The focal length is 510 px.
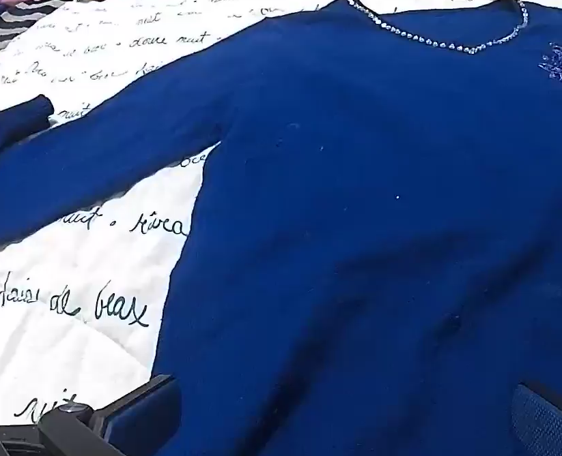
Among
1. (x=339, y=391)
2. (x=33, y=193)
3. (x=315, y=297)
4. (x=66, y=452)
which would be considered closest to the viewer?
(x=66, y=452)

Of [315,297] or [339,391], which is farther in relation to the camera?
[315,297]

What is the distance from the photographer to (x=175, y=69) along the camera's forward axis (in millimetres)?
436

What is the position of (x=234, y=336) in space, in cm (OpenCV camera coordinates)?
(-2.1, 4.8, 22.5)

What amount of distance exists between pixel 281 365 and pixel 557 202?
0.178 m

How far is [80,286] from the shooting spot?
268 mm

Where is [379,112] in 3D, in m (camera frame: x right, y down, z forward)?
(0.066, -0.079, 0.337)

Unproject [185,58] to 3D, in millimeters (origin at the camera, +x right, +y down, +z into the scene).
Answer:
(-92, -157, 451)

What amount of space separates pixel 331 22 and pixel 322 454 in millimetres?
397

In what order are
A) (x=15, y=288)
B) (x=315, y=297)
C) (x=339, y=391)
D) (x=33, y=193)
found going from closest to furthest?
(x=339, y=391) → (x=315, y=297) → (x=15, y=288) → (x=33, y=193)

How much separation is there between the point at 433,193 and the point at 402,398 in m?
0.124

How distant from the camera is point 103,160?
352 millimetres

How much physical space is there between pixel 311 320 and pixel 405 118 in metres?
0.171

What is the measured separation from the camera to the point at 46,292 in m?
0.267

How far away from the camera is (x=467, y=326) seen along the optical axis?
212 millimetres

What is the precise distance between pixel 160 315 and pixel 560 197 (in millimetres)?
227

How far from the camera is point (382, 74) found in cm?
37.6

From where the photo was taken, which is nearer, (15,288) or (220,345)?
(220,345)

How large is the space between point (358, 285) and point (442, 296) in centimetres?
4.0

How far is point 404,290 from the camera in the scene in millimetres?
230

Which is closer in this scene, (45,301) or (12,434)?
(12,434)

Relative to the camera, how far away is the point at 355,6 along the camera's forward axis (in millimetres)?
467

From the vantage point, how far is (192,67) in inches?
17.10
